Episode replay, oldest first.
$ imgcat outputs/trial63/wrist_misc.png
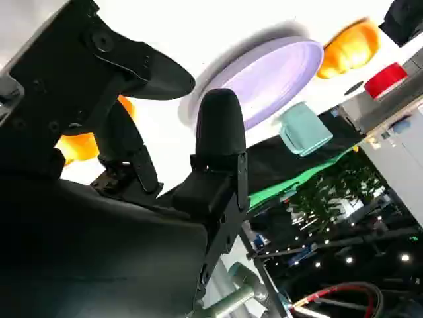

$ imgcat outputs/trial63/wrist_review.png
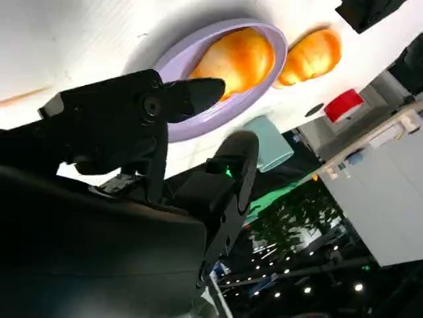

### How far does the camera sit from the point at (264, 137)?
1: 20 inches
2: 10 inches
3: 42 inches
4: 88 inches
1

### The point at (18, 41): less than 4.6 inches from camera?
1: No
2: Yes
1

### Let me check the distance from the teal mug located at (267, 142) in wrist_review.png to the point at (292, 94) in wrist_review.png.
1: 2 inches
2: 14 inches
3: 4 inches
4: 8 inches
3

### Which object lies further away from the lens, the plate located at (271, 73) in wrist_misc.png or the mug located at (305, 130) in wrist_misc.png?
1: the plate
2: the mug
2

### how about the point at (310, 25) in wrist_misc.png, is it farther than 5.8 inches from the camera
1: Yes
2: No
1

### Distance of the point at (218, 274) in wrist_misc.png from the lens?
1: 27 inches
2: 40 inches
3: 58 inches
3

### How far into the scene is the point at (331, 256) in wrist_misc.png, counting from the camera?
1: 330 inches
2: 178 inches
2

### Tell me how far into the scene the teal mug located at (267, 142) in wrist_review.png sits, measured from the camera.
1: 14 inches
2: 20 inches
2

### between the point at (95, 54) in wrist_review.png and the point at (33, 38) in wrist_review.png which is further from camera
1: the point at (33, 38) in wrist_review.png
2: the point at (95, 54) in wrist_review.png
2

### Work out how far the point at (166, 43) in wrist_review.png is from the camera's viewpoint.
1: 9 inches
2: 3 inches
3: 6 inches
1

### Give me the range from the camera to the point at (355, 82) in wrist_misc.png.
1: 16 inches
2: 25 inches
2

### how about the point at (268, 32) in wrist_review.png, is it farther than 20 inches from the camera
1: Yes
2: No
2

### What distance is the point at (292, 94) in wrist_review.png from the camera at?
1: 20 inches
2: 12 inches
1

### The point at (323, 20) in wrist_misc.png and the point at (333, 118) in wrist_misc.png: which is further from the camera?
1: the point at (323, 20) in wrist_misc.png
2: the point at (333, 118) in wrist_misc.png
2

